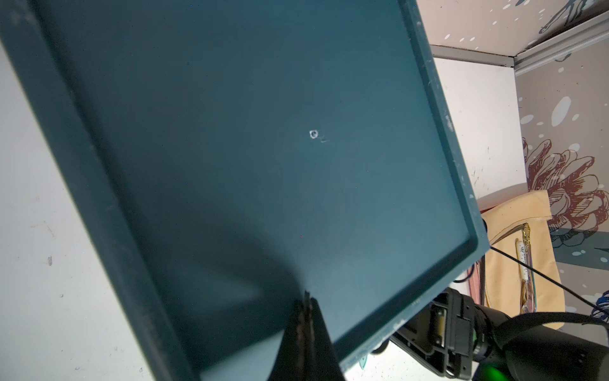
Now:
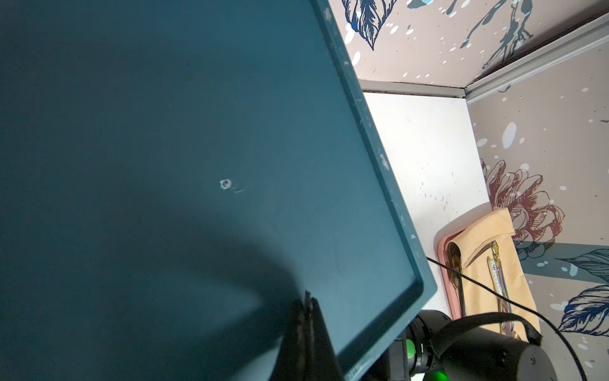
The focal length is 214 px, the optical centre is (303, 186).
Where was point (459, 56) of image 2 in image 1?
[513, 15]
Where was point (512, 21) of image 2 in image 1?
out of view
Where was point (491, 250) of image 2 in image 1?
[521, 233]
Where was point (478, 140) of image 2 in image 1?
[523, 117]
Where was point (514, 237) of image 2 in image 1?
[550, 223]
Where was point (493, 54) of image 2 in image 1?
[555, 14]
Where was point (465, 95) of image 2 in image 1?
[514, 65]
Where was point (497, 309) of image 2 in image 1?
[519, 291]
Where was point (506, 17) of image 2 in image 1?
out of view
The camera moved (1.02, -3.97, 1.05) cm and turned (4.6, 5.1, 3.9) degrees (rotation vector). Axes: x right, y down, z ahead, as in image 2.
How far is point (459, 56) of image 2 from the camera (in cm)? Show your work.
In image 1: (513, 15)
Lens distortion: small, but non-square pixels can throw off triangulation
Depth by eye ≈ 50.7 cm
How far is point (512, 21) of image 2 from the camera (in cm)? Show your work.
In image 1: out of view, so can't triangulate
Depth by eye ≈ 44.0 cm
